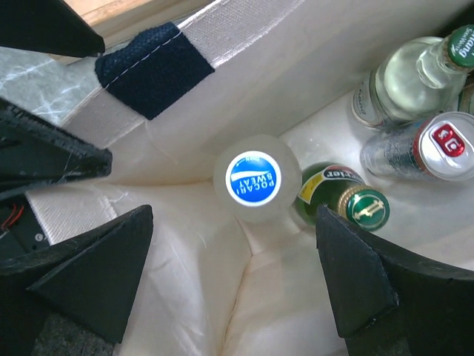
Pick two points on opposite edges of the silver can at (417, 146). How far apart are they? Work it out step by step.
Actual span ~ 4.6 cm
Edges: (417, 122), (417, 179)
Span in pixels = 179 - 122 = 57 px
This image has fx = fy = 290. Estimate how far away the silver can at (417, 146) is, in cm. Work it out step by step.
Depth = focal length * actual span / span in pixels = 290 * 4.6 / 57 = 23.4 cm
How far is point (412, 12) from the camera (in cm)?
20.0
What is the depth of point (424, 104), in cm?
22.6
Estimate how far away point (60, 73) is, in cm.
38.1
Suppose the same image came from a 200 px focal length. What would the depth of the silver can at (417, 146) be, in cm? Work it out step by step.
Depth = focal length * actual span / span in pixels = 200 * 4.6 / 57 = 16.1 cm
